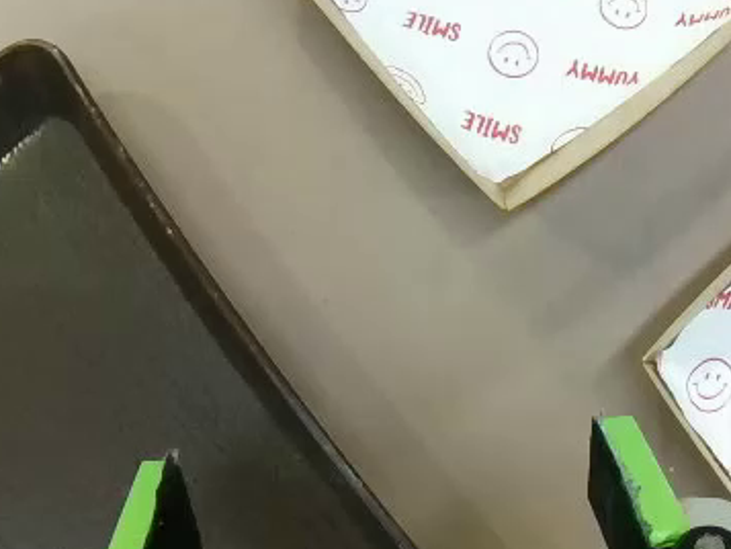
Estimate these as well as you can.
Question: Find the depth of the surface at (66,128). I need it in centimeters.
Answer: Roughly 26.6cm.

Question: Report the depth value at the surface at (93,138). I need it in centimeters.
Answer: Close to 26.0cm.

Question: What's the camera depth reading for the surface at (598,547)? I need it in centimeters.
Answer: About 22.9cm.

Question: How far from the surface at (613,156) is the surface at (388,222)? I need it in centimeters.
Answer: That's roughly 8.0cm.

